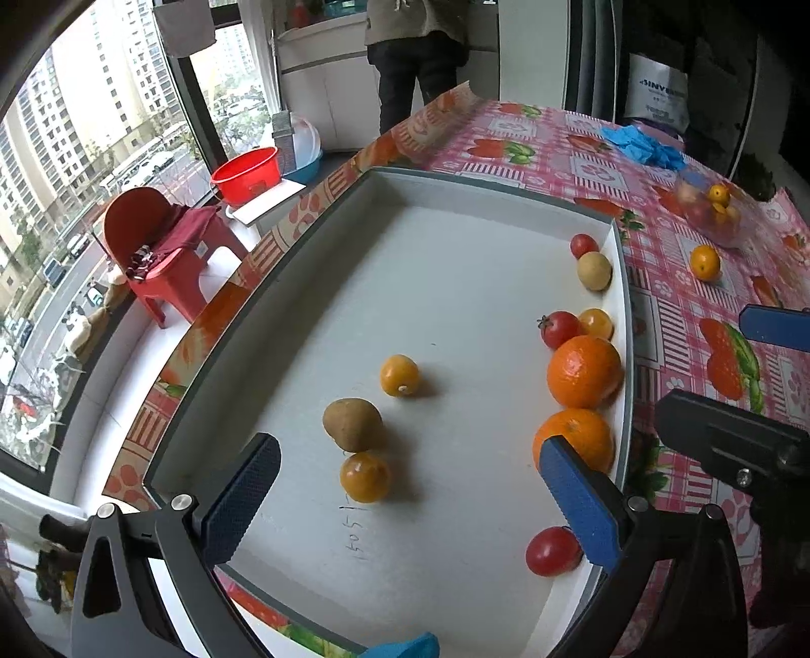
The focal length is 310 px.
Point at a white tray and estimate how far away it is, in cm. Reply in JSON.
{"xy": [455, 243], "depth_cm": 22.3}
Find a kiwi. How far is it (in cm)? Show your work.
Position in the image: (353, 424)
Endpoints: (325, 430), (381, 419)
Size in the image = sqrt((381 - 325)^2 + (430 - 419)^2) = 57 px
Physical size ≈ 2.6 cm
Distance = focal length * physical size / size in the image = 310 * 2.6 / 57 = 14.1 cm
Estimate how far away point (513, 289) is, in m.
0.194
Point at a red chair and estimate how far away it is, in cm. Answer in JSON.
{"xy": [175, 283], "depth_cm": 74.6}
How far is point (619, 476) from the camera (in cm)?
9.9
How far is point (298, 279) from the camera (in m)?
0.198
